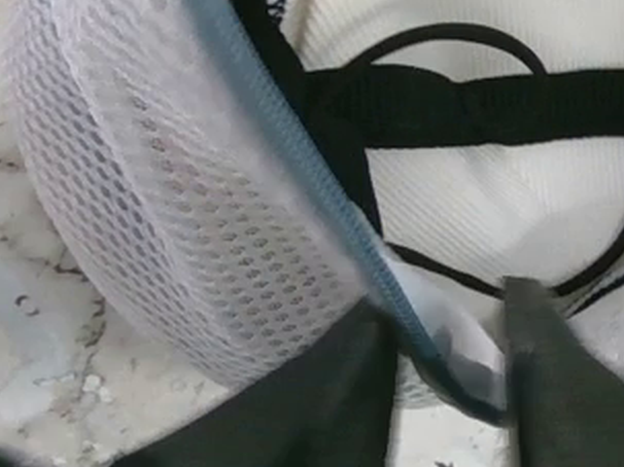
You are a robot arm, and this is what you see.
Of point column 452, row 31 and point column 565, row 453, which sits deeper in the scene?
point column 452, row 31
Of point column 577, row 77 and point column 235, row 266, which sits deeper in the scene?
point column 577, row 77
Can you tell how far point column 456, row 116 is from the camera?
20.5 centimetres
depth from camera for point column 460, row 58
20.3 centimetres
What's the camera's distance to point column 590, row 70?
20.7 centimetres
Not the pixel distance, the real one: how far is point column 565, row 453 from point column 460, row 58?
14.1 centimetres
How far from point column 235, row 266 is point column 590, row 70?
10.9 centimetres
